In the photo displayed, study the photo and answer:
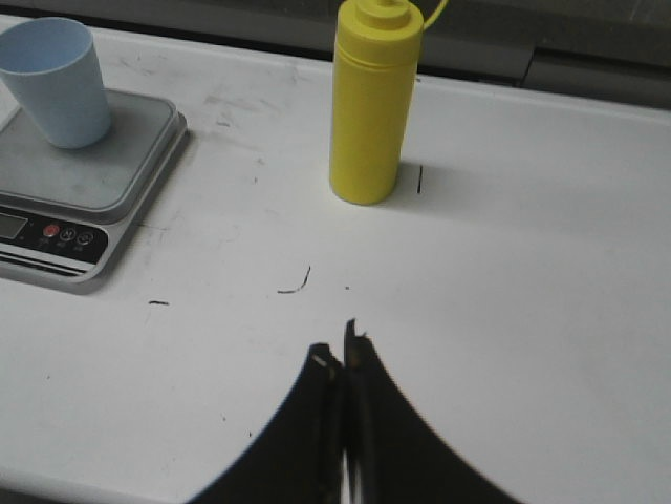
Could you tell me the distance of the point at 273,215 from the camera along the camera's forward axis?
46.4 centimetres

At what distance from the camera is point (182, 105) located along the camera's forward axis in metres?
0.55

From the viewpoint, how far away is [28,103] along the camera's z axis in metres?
0.40

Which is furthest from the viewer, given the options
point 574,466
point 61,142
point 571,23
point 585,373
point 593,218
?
point 571,23

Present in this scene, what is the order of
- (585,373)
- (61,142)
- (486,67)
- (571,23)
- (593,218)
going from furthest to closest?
(486,67)
(571,23)
(593,218)
(61,142)
(585,373)

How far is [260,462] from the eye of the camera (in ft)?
0.23

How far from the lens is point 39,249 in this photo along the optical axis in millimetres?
404

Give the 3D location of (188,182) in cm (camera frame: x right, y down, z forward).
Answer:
(-13.5, -5.4, 48.3)

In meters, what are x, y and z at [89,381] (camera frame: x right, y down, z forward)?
(-0.169, 0.099, 0.363)

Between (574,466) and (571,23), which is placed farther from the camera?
(571,23)

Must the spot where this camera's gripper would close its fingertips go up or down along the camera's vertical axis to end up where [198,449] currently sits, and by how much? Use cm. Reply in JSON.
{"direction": "down", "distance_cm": 10.5}

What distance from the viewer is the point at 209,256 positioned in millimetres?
433

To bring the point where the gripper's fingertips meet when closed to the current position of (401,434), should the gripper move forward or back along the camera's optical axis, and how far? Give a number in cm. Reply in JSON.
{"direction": "back", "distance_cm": 4.1}

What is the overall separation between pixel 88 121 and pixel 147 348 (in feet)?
0.65

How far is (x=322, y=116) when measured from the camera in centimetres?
55.3

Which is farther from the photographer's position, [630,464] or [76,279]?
[76,279]

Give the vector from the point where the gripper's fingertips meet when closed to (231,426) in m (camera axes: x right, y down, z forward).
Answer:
(-0.071, 0.093, 0.232)

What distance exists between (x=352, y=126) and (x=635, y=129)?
0.35m

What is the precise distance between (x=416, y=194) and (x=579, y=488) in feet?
0.87

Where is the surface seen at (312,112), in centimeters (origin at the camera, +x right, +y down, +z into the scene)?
(-2.1, -13.6, 55.4)

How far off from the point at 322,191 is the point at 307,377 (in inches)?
15.64

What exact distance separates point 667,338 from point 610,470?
0.13m

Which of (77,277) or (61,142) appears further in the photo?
(61,142)

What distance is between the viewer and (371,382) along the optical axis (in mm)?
91

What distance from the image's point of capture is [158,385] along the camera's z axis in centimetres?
36.3

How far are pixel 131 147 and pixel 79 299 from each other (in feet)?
0.46

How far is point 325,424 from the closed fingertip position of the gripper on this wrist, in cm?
3.7
